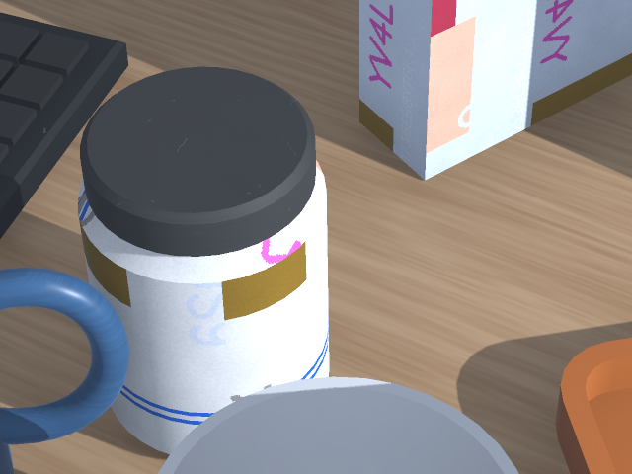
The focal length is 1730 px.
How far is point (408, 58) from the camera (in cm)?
54.1
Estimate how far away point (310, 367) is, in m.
0.474
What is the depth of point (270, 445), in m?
0.386
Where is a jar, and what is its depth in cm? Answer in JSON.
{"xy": [205, 243], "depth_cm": 42.3}
